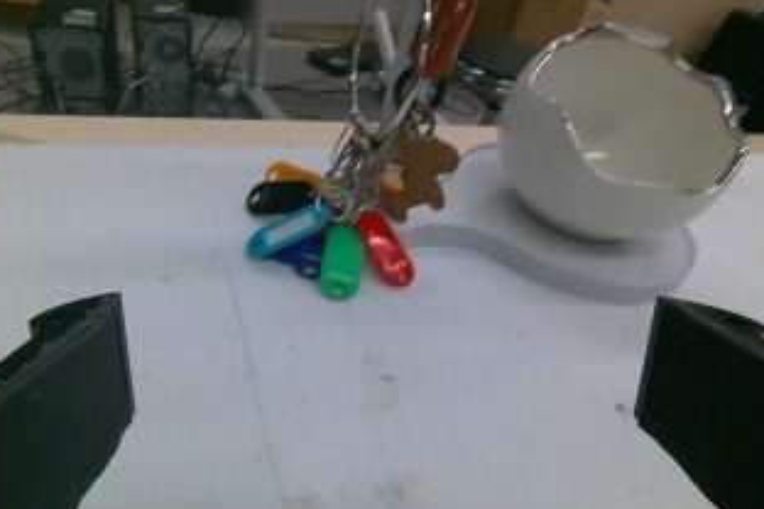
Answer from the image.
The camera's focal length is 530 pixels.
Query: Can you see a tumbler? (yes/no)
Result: No.
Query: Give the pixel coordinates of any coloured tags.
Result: (331, 243)
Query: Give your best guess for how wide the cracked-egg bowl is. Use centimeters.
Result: 12.9
